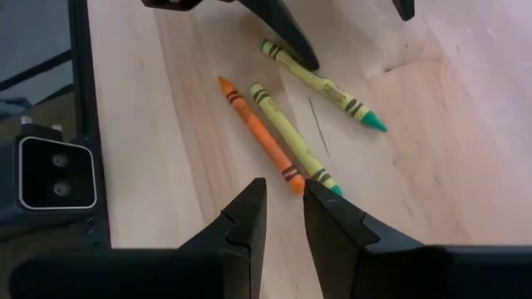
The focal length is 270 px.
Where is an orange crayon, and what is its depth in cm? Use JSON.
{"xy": [285, 165], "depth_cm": 15.4}
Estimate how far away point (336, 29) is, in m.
0.17
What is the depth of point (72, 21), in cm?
24.0
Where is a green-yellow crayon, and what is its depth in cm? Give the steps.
Position in the image: (322, 84)
Edges: (263, 41), (386, 131)
Size in pixels = sqrt((386 - 263)**2 + (131 - 41)**2) = 152 px
Physical size ~ 9.5 cm
Depth = focal length * physical size / size in pixels = 270 * 9.5 / 152 = 16.9 cm
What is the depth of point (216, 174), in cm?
16.8
